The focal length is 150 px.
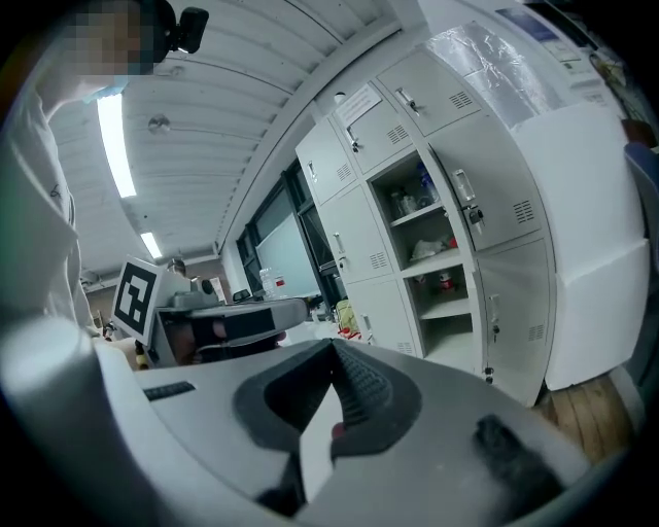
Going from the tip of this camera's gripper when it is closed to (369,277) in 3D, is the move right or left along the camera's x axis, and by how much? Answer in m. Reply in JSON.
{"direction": "right", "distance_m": 0.186}

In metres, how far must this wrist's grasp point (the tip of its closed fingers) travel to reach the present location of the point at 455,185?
0.605

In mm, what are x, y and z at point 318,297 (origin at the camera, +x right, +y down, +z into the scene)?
(-178, 513, 2177)

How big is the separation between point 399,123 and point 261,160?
6.798ft

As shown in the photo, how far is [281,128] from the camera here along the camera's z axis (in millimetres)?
1496

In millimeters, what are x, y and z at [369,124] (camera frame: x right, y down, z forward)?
(170, -619, 553)

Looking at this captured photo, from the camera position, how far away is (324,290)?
207.7 centimetres

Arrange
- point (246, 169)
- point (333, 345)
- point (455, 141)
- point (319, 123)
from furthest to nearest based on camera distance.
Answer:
point (246, 169)
point (319, 123)
point (455, 141)
point (333, 345)

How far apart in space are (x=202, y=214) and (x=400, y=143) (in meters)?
3.605

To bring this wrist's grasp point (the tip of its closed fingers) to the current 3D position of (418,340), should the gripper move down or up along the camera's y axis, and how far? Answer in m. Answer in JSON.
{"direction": "down", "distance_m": 0.307}

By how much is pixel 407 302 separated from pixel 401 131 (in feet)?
2.343

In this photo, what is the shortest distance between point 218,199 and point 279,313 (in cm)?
333.4

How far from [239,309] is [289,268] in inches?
96.14

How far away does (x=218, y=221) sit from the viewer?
10.233 feet

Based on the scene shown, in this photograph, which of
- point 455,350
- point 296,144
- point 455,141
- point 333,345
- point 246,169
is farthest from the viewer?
point 246,169

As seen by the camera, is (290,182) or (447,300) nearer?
(447,300)

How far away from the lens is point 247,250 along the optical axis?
3526 mm

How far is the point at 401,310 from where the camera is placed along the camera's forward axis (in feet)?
2.127

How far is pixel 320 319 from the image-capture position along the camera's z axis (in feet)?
6.980

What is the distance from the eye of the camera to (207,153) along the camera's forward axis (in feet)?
4.852

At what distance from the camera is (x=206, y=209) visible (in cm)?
250.8

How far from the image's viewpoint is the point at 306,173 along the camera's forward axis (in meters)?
0.851

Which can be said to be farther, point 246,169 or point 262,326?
point 246,169

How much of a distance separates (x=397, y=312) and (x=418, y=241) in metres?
0.474

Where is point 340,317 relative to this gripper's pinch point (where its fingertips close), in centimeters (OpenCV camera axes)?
(10.0, 51.9, 144.1)

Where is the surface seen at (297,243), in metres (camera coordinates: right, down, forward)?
(-0.505, -0.275, 2.260)

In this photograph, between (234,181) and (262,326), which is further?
(234,181)
